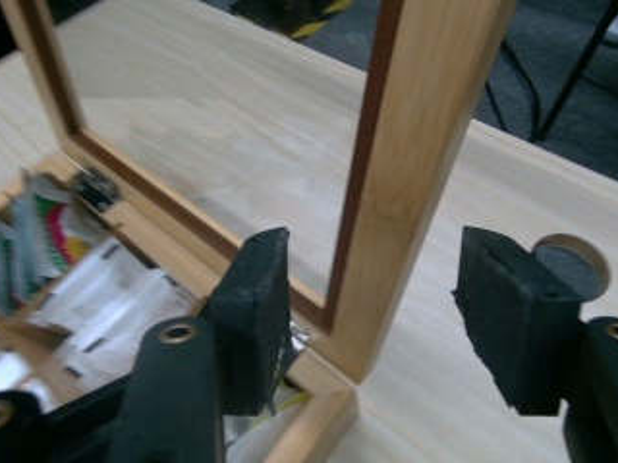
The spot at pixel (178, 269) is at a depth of 21.0 cm.
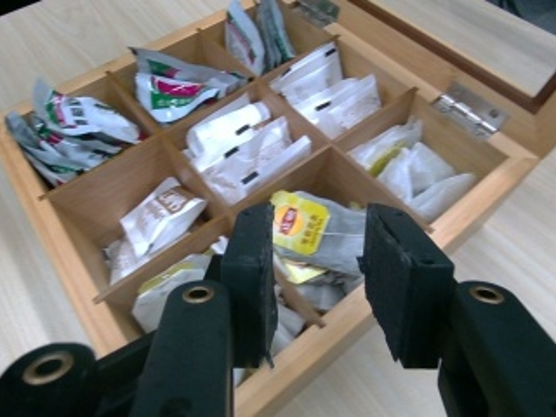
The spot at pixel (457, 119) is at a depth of 21.8 cm.
